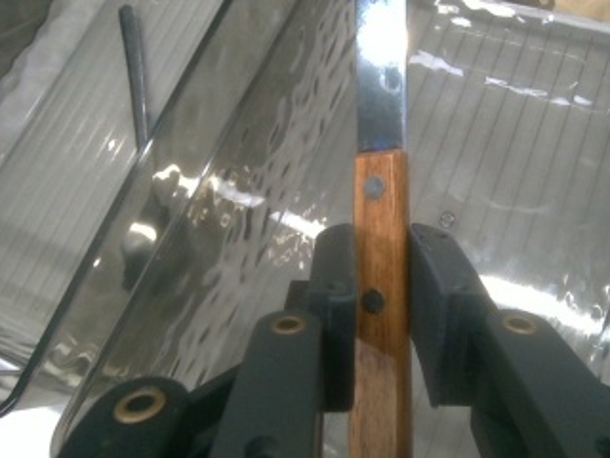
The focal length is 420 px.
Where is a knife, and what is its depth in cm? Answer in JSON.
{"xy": [380, 415], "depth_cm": 8.2}
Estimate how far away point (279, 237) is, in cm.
20.1
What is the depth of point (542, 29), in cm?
21.9
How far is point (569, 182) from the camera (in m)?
0.193
